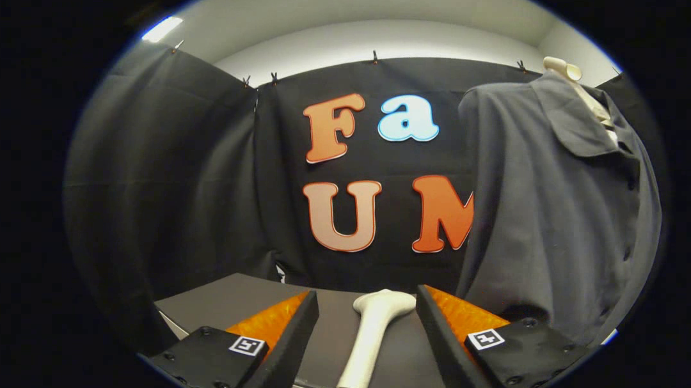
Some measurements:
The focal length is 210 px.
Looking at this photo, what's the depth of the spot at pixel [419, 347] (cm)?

about 18.5 cm

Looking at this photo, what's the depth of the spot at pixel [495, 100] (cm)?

about 14.7 cm

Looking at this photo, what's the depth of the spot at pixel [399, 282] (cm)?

about 73.5 cm

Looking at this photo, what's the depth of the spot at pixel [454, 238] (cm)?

about 64.8 cm

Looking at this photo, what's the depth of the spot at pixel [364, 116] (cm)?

about 84.3 cm

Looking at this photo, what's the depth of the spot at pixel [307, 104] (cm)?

about 92.6 cm

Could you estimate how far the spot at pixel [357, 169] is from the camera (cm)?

about 83.3 cm

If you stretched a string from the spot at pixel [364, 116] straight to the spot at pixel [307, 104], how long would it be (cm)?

about 31.0 cm

